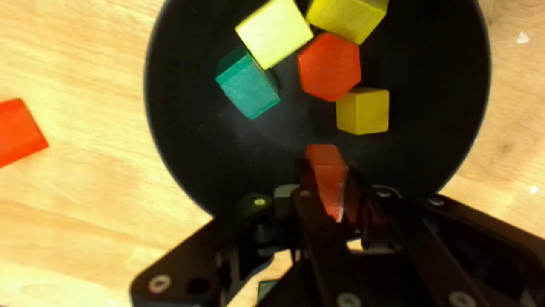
Operator: the red block seen at (327, 160) or the table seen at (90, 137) nearer to camera
Robot: The red block
Operator: What's the grasp width for the green block seen at (249, 87)? A rough figure will do. Say it as you would aloud.
Robot: Thirty-three millimetres
Operator: Camera distance of the black bowl? A rough figure will do. Say it as you would aloud.
Robot: One hundred eighty-six millimetres
Operator: Tell me the distance between the red block seen at (327, 160) and the black bowl seen at (183, 140). A rough figure will do. Say it as you would aloud.
Robot: Eighty-six millimetres
